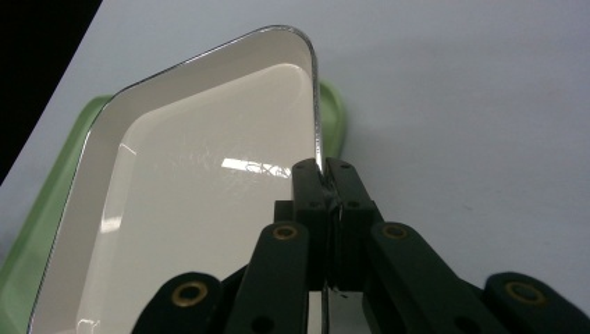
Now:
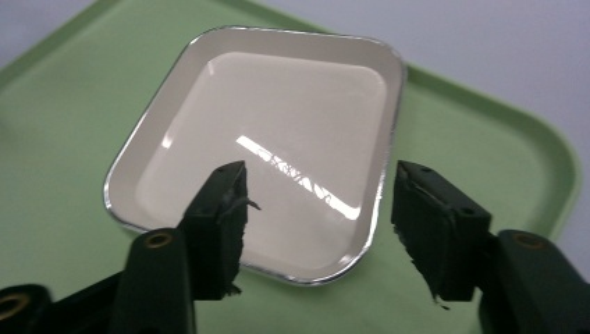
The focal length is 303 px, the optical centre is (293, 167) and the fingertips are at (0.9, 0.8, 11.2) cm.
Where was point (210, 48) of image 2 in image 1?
[115, 125]
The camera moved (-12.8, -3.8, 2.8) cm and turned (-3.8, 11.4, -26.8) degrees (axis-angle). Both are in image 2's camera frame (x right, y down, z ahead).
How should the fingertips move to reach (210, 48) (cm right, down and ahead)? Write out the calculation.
In image 1: (115, 125)
Lens distortion: small
Corrected for the turn = (115, 125) rotated by (3.8, -11.4, 26.8) degrees = (71, -7)
Parallax in x = 71 − 210 = -139 px
Pixels from centre = 71 − 293 = -222 px
Depth = (focal length × move right − pixels from centre × move ahead) ÷ parallax = (303 × (-12.8) − (-222) × 2.8) ÷ (-139) = (-3878.4 − (-621.6)) ÷ (-139) = -3256.8 ÷ (-139) = 23.4 cm
Right of the camera ≈ -6.5 cm
Down from the camera ≈ -9.4 cm
From the fingertips = (right, down, depth) − fingertips = (-6.5, -9.4, 23.4) − (0.9, 0.8, 11.2) = (-7.4, -10.2, 12.2) cm
Between the fingers? no
